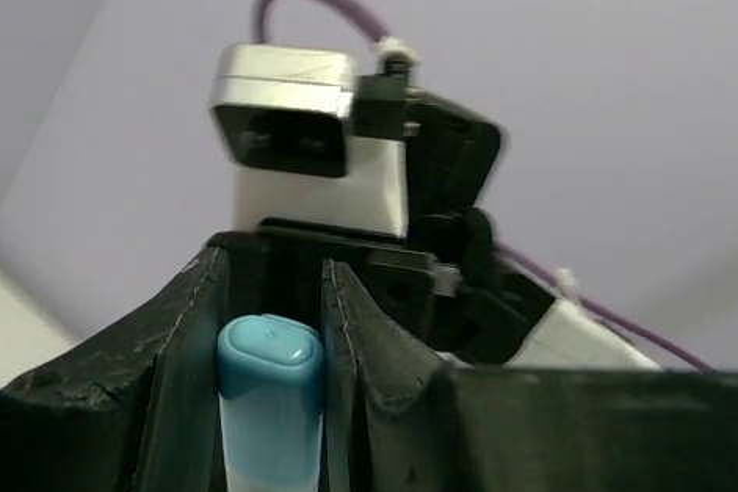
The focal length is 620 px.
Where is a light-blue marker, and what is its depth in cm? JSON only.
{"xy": [270, 362], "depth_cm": 11.6}
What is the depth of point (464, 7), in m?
0.72
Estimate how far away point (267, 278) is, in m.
0.19
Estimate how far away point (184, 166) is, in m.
0.88
